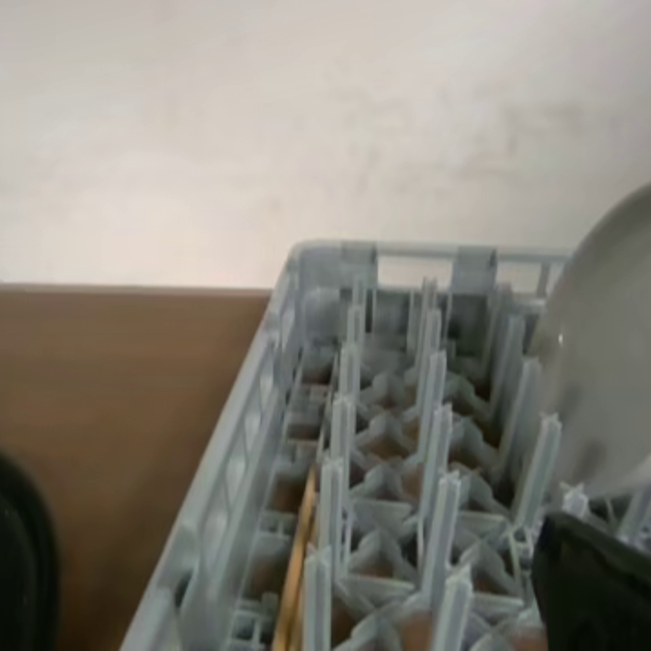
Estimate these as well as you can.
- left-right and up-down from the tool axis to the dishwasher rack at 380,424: right 9.0cm, down 17.2cm
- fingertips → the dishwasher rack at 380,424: 34.6cm
